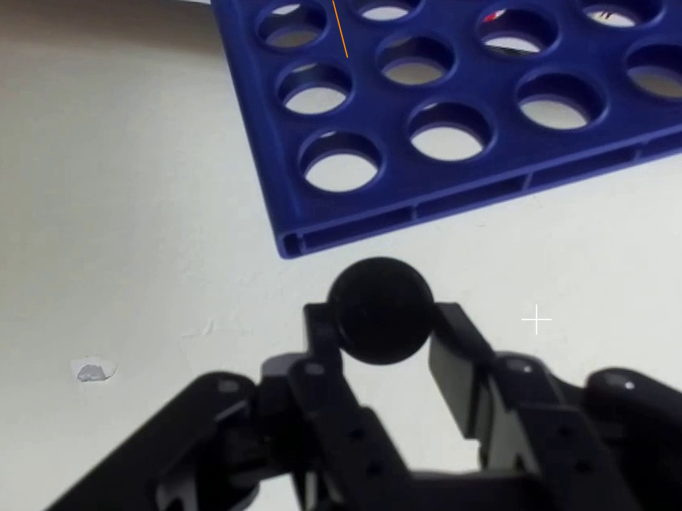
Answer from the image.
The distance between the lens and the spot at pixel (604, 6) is 21 centimeters.
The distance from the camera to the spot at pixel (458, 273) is 44 centimeters.
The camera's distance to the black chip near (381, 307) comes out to 17 centimeters.
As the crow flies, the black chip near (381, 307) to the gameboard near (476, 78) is 8 centimeters.
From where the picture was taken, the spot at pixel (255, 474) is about 12 centimeters away.
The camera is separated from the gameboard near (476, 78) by 20 centimeters.
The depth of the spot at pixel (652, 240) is 54 centimeters.
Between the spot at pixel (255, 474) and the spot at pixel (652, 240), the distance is 51 centimeters.
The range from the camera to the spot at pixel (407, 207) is 18 centimeters.
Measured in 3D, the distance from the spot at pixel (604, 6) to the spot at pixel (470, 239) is 26 centimeters.
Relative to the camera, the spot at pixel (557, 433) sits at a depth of 10 centimeters.
